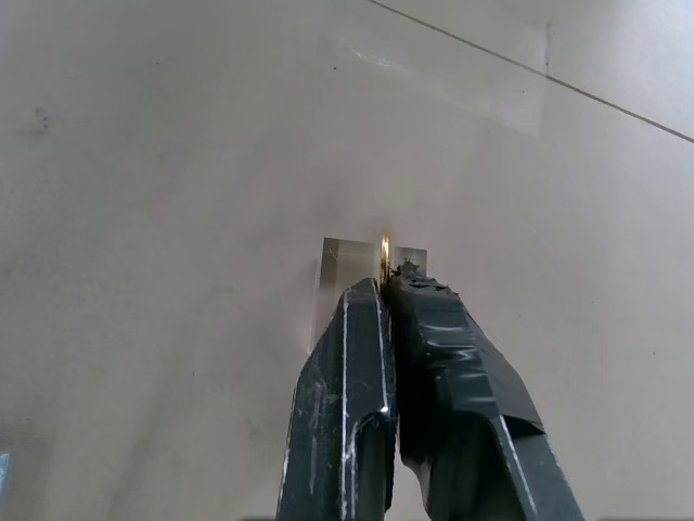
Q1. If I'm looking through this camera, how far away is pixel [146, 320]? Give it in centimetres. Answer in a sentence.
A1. The camera is 12.4 cm from pixel [146, 320].

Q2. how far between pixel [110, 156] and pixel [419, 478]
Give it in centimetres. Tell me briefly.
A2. 13.5 cm

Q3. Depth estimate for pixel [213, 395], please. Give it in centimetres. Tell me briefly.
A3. Roughly 12.0 cm.

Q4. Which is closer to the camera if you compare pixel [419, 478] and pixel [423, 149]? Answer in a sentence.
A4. Pixel [419, 478] sits closer.

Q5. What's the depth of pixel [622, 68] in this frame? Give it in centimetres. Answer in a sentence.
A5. That's 20.9 cm.

